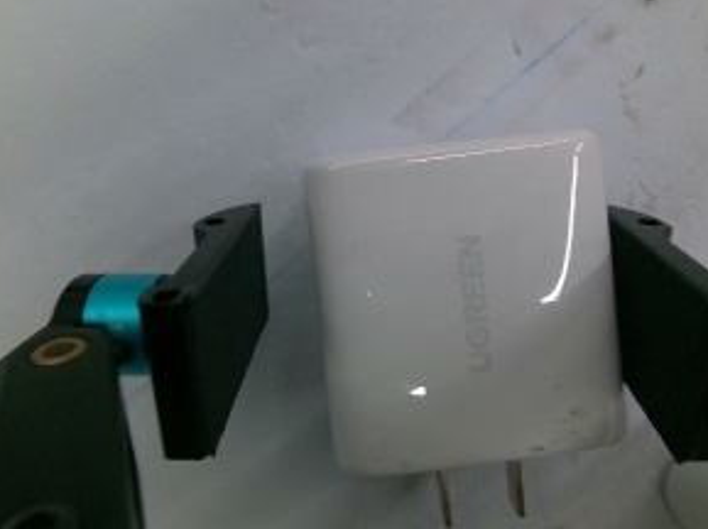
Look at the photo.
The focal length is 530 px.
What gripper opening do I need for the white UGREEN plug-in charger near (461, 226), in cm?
4.1 centimeters.
